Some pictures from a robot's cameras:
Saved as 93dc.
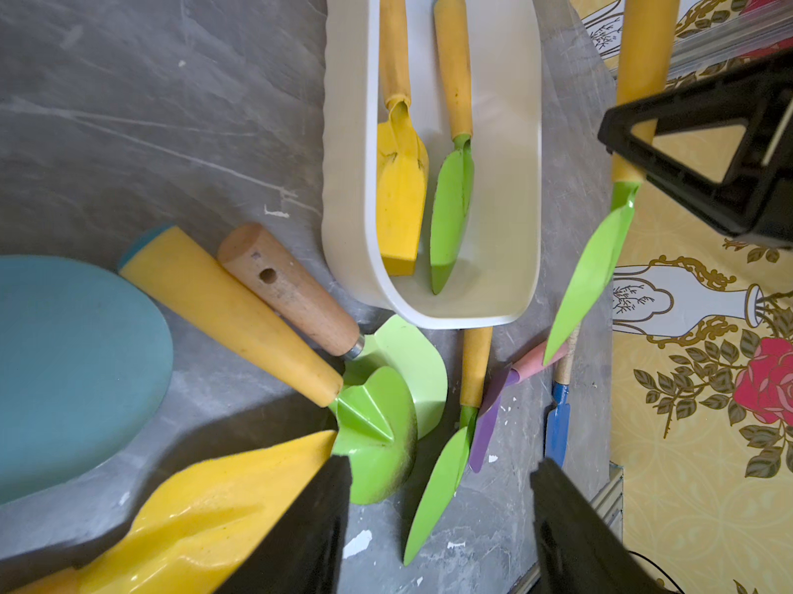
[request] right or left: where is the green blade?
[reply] Right
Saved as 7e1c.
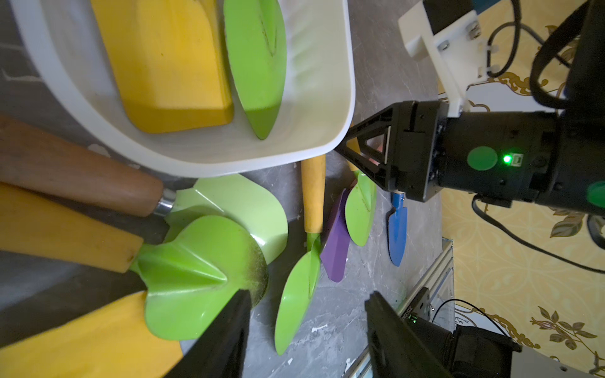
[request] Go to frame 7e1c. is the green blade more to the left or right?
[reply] Left
